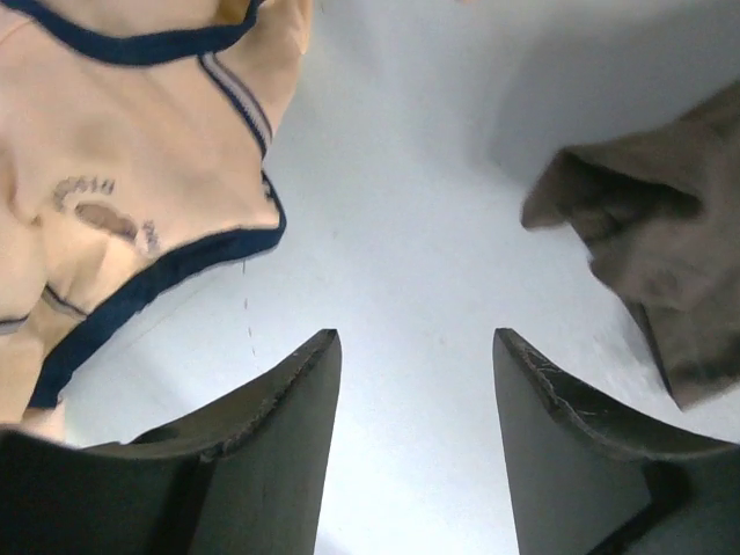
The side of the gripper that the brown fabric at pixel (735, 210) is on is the right.
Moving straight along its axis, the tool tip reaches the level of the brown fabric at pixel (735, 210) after 2.6 inches.
